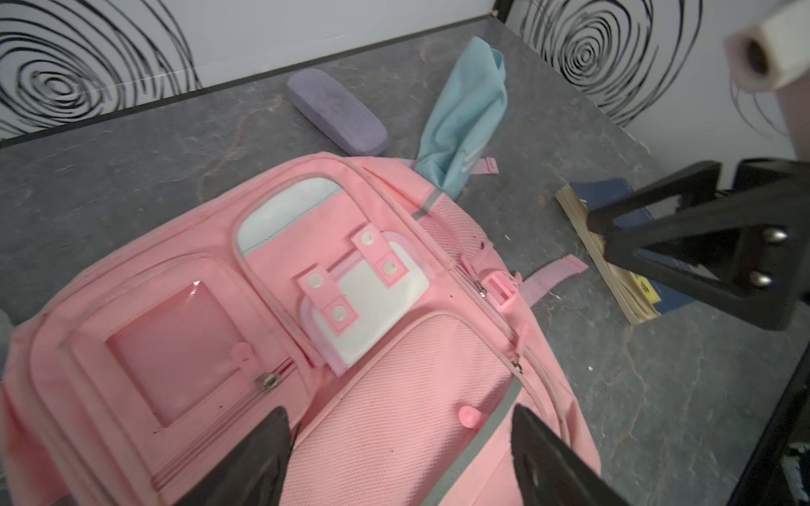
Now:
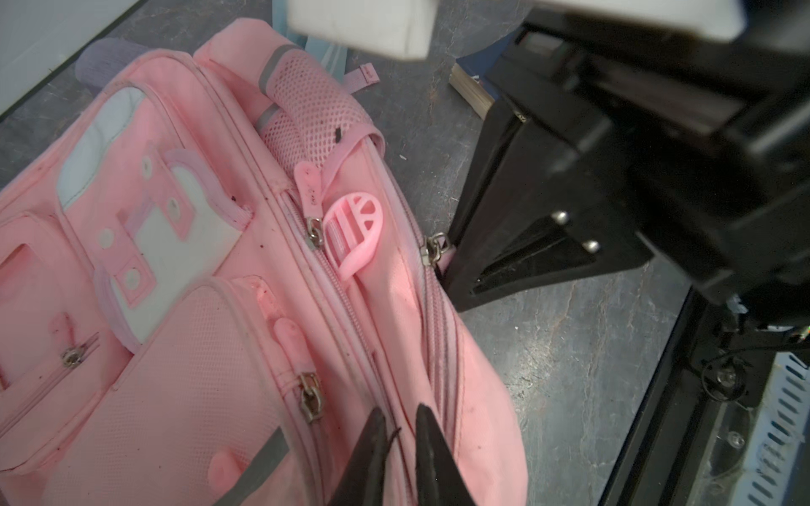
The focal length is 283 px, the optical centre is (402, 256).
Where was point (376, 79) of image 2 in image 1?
[497, 171]
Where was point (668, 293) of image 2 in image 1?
[730, 453]
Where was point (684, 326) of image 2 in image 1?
[746, 494]
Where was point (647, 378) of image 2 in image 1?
out of view
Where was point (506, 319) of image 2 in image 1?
hidden
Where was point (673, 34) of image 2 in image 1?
out of view
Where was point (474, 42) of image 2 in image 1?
[579, 174]
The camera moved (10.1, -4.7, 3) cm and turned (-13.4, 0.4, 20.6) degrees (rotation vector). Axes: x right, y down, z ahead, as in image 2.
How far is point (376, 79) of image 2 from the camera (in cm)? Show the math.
Same point in image 1: (497, 171)
Lens distortion: small, but non-square pixels can throw off triangulation
Estimated depth: about 33.9 cm
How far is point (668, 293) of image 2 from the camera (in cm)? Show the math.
Same point in image 1: (730, 453)
Lens distortion: small, but non-square pixels can throw off triangulation
Estimated depth: about 28.9 cm
